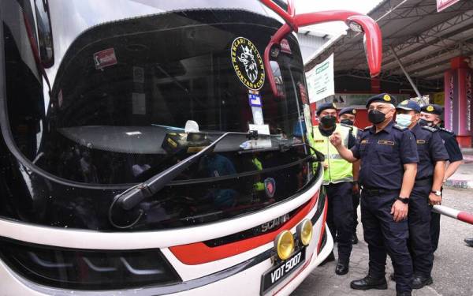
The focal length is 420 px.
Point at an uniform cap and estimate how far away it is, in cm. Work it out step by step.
Position in the image: (381, 99)
Endpoints: (367, 100), (395, 98)
Apparent size = sqrt((395 - 367)**2 + (100 - 98)**2) = 28 px
True size ~ 23.4 cm
Distance from the camera = focal length * true size / apparent size = 420 * 23.4 / 28 = 351.0 cm
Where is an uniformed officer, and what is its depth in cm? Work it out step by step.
Position in the image: (422, 189)
Endpoints: (415, 102), (424, 285)
Apparent size = sqrt((424 - 415)**2 + (285 - 102)**2) = 183 px
True size ~ 166.1 cm
Distance from the camera = focal length * true size / apparent size = 420 * 166.1 / 183 = 381.2 cm
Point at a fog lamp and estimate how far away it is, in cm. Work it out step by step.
Position in the image: (284, 245)
Endpoints: (283, 259), (285, 230)
Apparent size = sqrt((285 - 283)**2 + (259 - 230)**2) = 29 px
True size ~ 18.2 cm
Distance from the camera = focal length * true size / apparent size = 420 * 18.2 / 29 = 263.6 cm
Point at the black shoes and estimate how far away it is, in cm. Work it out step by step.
Position in the image: (370, 283)
Endpoints: (350, 284), (387, 282)
Apparent size = sqrt((387 - 350)**2 + (284 - 282)**2) = 37 px
True size ~ 32.6 cm
Distance from the camera = focal length * true size / apparent size = 420 * 32.6 / 37 = 370.1 cm
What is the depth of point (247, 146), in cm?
270.0
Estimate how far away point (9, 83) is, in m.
2.244
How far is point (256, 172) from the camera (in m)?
2.679
